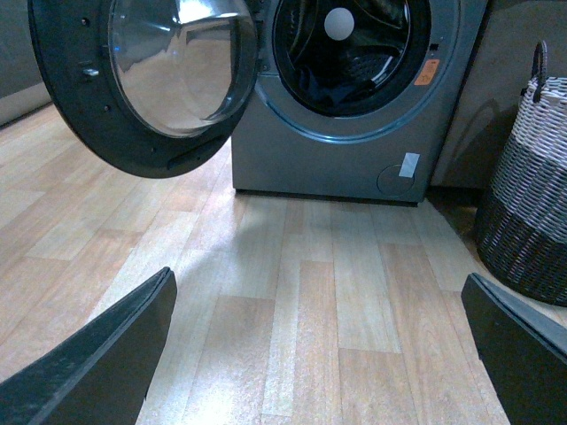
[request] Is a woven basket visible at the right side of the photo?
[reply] Yes, it is.
[request] The spot at pixel (x=255, y=220) or the spot at pixel (x=241, y=388): which one is nearer the camera?
[reply] The spot at pixel (x=241, y=388).
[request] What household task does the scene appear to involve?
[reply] Doing laundry.
[request] How far back from the lens is the wooden floor at (x=354, y=266)?
[reply] Approx. 90cm.
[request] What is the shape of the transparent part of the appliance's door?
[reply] The transparent part is round and bowl-shaped.
[request] Tell me whether the spot at pixel (x=17, y=377) is closer to the camera than the spot at pixel (x=452, y=135).
[reply] Yes.
